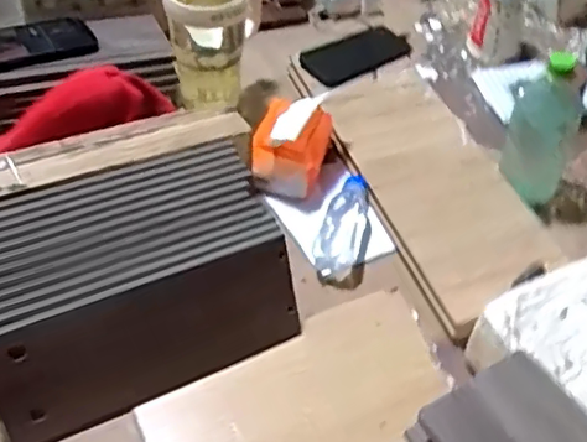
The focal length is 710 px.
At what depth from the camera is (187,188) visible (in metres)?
0.838

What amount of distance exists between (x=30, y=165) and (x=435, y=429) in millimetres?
515

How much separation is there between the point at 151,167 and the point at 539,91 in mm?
469

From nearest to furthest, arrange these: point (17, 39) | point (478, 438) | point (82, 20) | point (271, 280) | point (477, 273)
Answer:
1. point (478, 438)
2. point (271, 280)
3. point (477, 273)
4. point (17, 39)
5. point (82, 20)

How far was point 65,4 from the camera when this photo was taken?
1125mm

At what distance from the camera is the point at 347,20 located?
1.256 metres

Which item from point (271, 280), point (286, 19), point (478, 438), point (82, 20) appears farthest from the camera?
point (286, 19)

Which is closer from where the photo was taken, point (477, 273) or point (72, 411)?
point (72, 411)

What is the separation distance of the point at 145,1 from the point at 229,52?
23.7cm

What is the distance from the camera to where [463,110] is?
109.9cm

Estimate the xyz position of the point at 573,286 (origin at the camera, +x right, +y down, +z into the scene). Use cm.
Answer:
(28.8, 6.7, 71.2)

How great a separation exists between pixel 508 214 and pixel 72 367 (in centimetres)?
53.9

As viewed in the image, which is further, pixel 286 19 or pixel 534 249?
pixel 286 19

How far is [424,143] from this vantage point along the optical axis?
996 mm

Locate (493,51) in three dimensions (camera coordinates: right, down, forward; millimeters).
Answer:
(333, -282, 1165)

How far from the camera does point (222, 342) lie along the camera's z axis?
0.744 meters

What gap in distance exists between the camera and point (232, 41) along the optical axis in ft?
3.174

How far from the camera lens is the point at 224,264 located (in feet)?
2.355

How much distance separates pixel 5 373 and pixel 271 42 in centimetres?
75.1

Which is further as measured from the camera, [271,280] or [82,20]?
[82,20]

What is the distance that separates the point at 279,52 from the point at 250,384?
659 mm

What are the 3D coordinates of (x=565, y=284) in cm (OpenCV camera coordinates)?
(28.1, 6.5, 71.7)

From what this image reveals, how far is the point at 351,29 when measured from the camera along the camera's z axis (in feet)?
4.083
